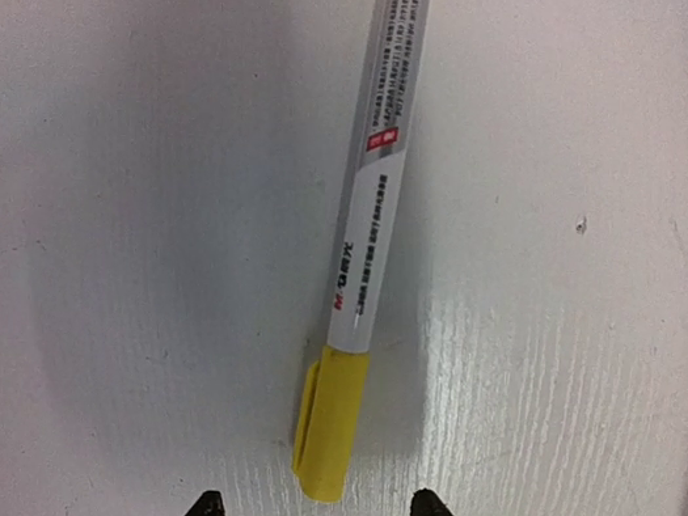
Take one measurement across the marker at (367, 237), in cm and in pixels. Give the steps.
True size ≈ 1.1 cm
Opposite edges: (342, 233), (389, 242)
Size in pixels = √((389 − 342)² + (242 − 233)²) = 48 px
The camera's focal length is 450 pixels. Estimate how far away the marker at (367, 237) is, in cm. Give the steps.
Distance = focal length × true size ÷ size in pixels = 450 × 1.1 ÷ 48 = 10.3 cm
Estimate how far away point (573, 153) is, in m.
0.103
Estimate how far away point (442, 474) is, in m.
0.117
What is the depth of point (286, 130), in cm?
10.4
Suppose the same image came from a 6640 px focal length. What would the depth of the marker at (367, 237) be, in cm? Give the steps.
Distance = focal length × true size ÷ size in pixels = 6640 × 1.1 ÷ 48 = 152.2 cm
